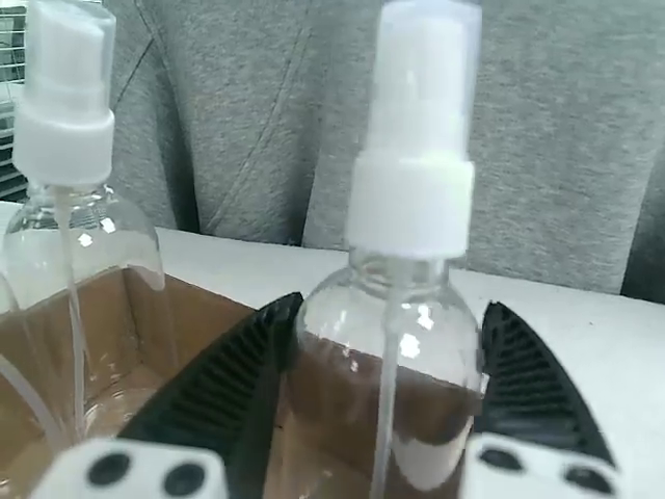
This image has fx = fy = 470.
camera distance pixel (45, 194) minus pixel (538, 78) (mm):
-137
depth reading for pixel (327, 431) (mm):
121
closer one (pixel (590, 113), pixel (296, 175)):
pixel (590, 113)
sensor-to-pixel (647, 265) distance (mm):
306
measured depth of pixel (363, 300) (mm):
117
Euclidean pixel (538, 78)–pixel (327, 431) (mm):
239
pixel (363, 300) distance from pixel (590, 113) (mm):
222
